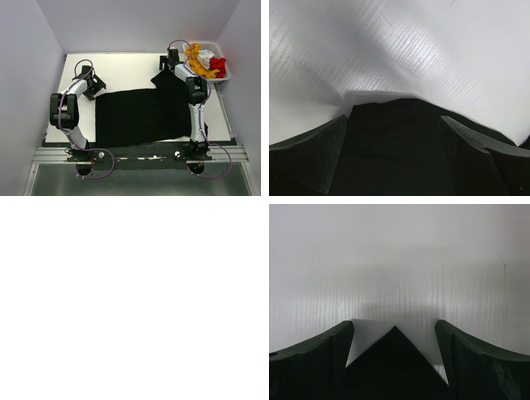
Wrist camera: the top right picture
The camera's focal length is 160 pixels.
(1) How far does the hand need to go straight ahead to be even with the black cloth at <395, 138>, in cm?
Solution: 1.6 cm
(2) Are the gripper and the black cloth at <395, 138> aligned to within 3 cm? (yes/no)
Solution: no
